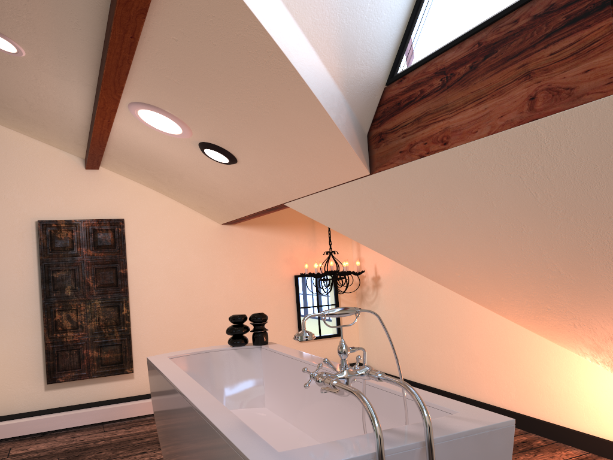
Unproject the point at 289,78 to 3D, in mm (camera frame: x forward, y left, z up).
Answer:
(1964, 63, 638)

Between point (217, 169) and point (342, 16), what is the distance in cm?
155

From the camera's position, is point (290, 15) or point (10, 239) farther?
point (10, 239)

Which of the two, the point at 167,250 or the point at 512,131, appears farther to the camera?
the point at 167,250

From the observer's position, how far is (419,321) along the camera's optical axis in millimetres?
4422

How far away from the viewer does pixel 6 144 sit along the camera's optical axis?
415 centimetres

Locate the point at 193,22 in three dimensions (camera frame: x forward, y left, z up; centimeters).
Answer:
(184, 39, 79)

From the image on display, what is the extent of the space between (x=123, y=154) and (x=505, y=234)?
2.78 meters

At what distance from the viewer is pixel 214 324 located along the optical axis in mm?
4748

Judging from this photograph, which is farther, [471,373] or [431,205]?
[471,373]

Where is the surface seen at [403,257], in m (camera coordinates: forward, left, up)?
(2.79, -0.51, -0.03)

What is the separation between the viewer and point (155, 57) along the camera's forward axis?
2.18 meters

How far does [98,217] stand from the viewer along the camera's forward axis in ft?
14.4

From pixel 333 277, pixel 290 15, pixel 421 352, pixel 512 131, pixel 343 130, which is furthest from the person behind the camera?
pixel 333 277

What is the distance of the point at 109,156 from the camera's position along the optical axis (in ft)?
13.1

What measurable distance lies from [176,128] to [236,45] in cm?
108

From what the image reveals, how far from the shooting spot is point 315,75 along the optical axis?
2022 mm

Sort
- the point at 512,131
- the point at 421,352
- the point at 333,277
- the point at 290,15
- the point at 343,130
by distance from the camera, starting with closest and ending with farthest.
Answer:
the point at 512,131, the point at 290,15, the point at 343,130, the point at 421,352, the point at 333,277

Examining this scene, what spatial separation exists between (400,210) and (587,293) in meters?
0.87

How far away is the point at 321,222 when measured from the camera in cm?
321

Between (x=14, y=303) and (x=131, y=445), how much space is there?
4.90 feet

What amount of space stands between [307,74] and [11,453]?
10.7 feet

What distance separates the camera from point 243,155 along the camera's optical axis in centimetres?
291
